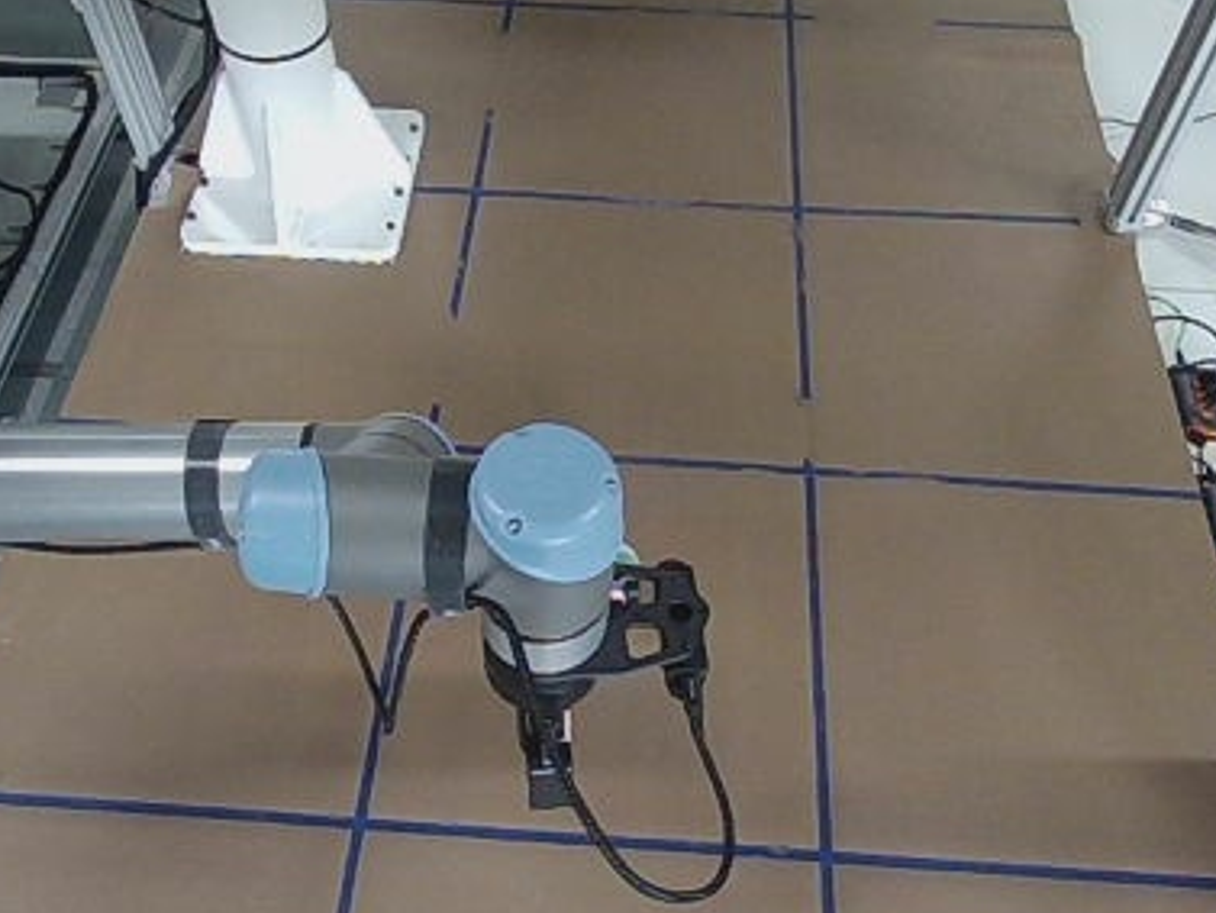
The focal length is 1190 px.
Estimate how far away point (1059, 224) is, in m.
1.454
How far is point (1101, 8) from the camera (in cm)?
189.1
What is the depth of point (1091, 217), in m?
1.445
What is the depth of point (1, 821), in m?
1.025
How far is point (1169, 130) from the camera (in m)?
1.294
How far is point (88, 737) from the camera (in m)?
1.069
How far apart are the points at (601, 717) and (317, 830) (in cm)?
26.5
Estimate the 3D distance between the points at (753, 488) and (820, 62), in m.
0.737
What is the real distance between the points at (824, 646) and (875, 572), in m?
0.102
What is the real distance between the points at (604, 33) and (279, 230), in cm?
59.4
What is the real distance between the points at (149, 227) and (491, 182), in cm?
42.0
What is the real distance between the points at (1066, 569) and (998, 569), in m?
0.067
